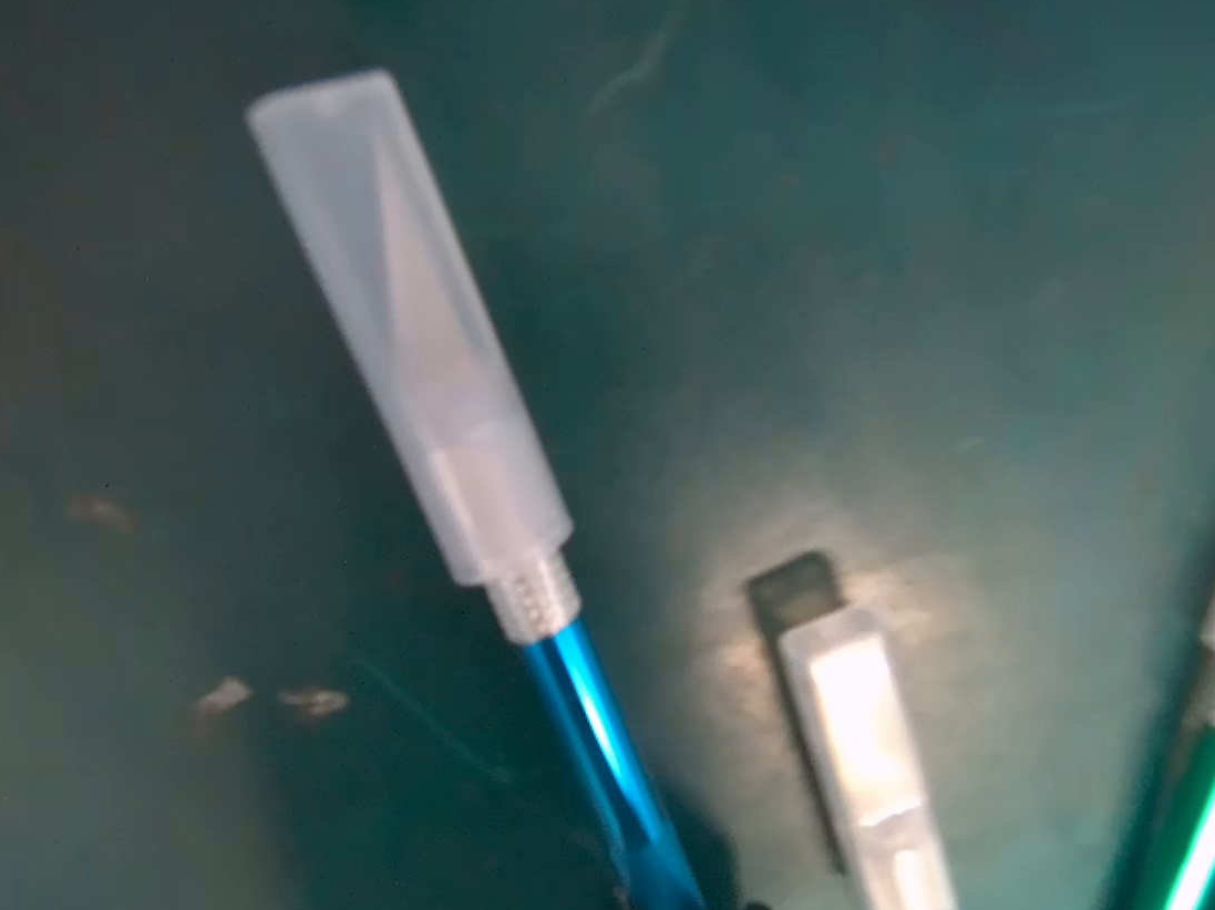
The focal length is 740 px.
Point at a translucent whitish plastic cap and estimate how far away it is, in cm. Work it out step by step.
Location: (336, 128)
Edge pixels: (351, 351), (480, 297)
Size in the image = sqrt((480 - 351)**2 + (351 - 297)**2) = 140 px
Actual size ~ 1.3 cm
Depth = focal length * actual size / size in the image = 740 * 1.3 / 140 = 6.9 cm
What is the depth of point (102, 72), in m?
0.062
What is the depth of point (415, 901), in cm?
8.9
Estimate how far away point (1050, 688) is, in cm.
9.7
